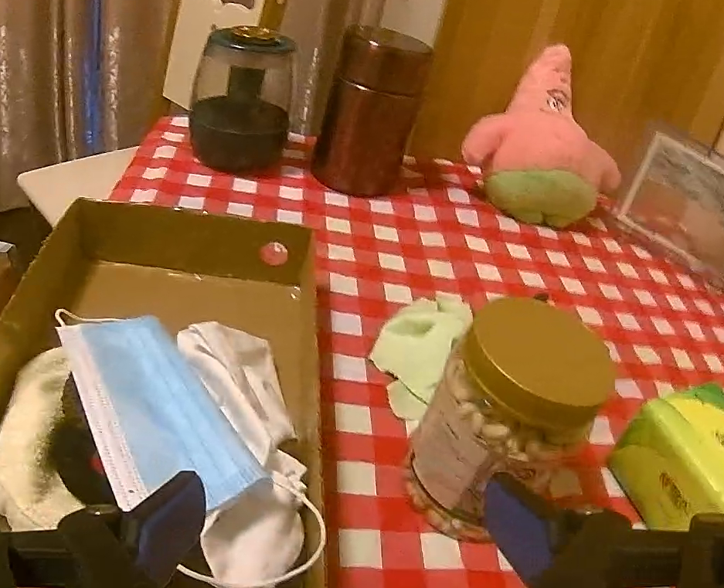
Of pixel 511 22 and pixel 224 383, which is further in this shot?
pixel 511 22

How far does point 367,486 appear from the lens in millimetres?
383

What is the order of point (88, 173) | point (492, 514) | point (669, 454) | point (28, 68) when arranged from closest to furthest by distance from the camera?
point (492, 514)
point (669, 454)
point (88, 173)
point (28, 68)

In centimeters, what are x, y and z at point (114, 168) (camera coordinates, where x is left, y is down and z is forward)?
(61.6, -32.6, 133.5)

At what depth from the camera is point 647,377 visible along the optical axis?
543 mm

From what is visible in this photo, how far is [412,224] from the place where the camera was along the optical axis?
2.248 feet

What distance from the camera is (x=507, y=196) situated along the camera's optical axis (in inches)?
28.57

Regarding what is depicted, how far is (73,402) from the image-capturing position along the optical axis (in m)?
0.31

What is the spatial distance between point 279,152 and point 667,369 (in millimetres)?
522

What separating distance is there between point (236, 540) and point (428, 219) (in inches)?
19.87

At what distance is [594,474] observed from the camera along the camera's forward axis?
0.42 meters

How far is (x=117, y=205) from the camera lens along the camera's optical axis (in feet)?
1.54

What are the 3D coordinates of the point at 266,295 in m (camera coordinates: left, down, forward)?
(0.085, 0.001, 0.515)

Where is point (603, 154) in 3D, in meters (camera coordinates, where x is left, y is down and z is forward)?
(-0.336, -0.199, 0.741)

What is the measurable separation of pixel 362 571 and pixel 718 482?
0.25 metres

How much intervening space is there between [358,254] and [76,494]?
0.41 metres

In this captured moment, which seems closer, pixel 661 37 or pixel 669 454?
pixel 669 454

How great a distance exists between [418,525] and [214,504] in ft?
0.53

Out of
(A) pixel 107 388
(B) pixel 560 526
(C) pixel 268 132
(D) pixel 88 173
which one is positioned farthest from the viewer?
(D) pixel 88 173

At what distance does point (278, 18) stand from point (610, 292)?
0.86 metres

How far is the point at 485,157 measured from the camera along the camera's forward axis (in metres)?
0.72

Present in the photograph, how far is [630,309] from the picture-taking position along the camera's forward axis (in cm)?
63.8

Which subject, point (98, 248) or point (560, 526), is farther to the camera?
point (98, 248)
